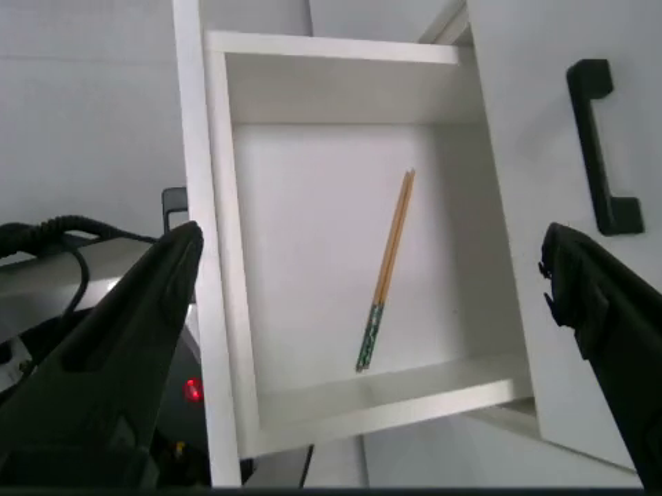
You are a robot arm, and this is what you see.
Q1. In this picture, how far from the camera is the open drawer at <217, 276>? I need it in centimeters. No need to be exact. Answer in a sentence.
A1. The open drawer at <217, 276> is at a depth of 29 centimeters.

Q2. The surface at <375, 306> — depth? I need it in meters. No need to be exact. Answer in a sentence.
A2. The surface at <375, 306> appears at a camera distance of 0.48 meters.

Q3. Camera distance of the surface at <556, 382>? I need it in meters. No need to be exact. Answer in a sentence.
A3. The distance from the camera to the surface at <556, 382> is 0.30 meters.

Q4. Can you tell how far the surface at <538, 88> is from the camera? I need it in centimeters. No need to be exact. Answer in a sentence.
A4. From the viewpoint of this photo, the surface at <538, 88> is 29 centimeters away.

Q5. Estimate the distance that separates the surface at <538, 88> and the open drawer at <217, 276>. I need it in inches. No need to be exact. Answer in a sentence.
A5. The segment joining the surface at <538, 88> and the open drawer at <217, 276> has a length of 10 inches.

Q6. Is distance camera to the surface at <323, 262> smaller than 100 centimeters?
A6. Yes.

